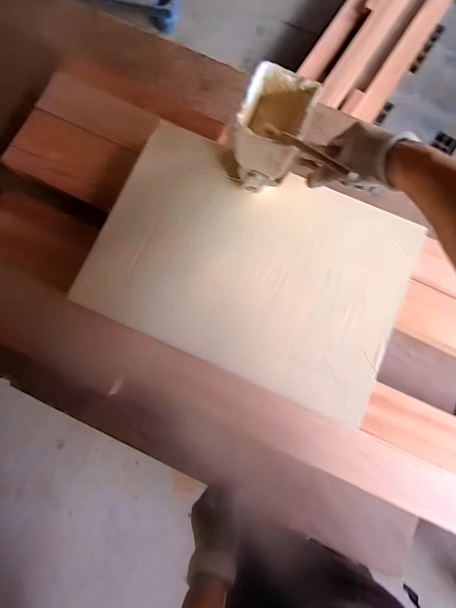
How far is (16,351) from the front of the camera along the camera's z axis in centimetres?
58.9

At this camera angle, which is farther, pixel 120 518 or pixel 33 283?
pixel 120 518

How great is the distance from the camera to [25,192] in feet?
1.999

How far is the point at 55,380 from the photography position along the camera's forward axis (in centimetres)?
58.7

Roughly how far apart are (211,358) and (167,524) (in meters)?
1.088

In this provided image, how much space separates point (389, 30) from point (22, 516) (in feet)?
8.221

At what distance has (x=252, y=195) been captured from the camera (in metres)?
0.536

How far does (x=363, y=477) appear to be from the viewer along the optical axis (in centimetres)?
52.6

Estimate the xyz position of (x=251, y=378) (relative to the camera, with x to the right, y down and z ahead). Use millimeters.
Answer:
(40, 127, 515)

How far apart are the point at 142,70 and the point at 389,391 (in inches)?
32.93

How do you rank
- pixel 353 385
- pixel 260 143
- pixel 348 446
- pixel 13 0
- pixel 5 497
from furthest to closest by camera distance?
pixel 5 497 > pixel 13 0 > pixel 348 446 > pixel 353 385 > pixel 260 143

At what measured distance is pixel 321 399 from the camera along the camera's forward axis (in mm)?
498

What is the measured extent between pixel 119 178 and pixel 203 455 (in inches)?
22.80

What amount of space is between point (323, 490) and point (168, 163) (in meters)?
0.667

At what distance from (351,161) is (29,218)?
1.954 feet

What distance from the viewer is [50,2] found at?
70.7cm

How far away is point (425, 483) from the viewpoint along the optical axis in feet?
1.572

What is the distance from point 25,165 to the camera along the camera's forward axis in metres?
0.603

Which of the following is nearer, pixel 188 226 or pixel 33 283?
pixel 188 226

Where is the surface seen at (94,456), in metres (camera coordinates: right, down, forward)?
(-0.550, 0.629, 1.242)

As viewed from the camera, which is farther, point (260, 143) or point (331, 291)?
point (331, 291)

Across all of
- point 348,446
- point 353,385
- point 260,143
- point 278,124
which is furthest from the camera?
point 348,446

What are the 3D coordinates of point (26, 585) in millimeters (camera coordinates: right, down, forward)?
(-751, 1048, 1123)
